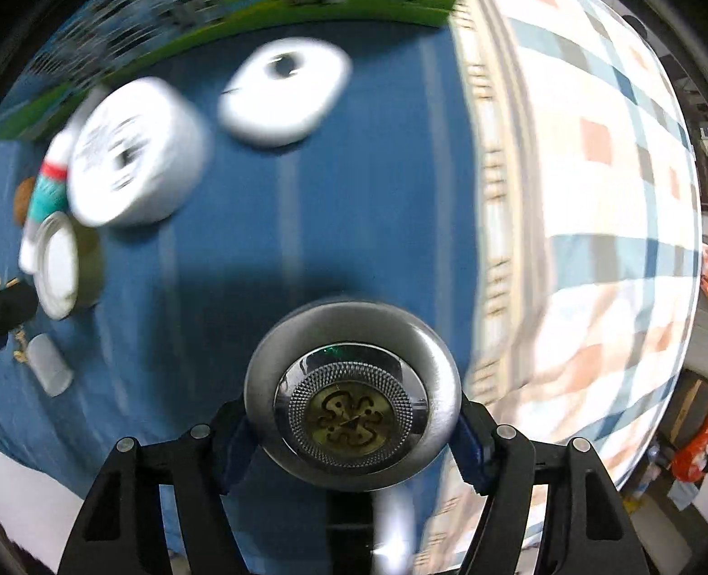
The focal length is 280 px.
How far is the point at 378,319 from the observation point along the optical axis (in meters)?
0.074

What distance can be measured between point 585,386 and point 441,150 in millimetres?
188

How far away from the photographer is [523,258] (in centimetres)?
12.5

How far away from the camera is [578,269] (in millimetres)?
125

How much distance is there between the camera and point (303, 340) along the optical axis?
7.4 centimetres

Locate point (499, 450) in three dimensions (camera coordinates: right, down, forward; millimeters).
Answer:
(42, 46, 61)

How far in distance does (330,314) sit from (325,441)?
0.040 metres

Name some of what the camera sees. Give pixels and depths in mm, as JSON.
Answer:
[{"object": "brass-coloured medallion lid", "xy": [353, 408], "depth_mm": 73}]

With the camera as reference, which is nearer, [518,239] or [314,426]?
[314,426]

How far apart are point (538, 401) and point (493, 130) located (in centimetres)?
16.8

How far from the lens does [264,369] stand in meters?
0.075

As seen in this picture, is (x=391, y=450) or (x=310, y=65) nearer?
(x=391, y=450)

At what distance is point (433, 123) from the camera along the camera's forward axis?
0.117 m

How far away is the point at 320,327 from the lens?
7.4 cm

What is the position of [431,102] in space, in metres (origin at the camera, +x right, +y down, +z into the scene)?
(0.039, -0.095, 0.115)

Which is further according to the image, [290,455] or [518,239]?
[518,239]

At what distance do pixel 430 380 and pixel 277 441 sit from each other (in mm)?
51

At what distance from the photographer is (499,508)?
0.038 metres
